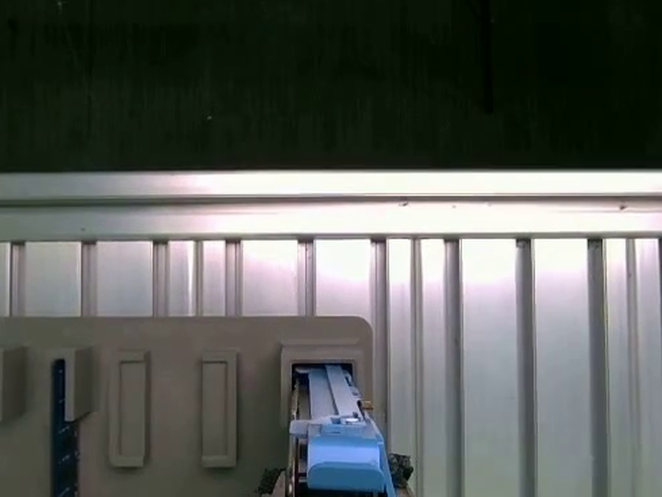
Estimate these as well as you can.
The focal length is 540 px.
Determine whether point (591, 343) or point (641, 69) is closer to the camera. Point (591, 343).
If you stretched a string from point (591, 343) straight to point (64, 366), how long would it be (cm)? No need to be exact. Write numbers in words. Twenty-eight centimetres.
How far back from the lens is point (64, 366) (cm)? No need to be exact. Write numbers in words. Twenty-five centimetres.
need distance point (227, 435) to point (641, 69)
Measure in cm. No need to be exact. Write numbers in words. One hundred twenty-five centimetres.
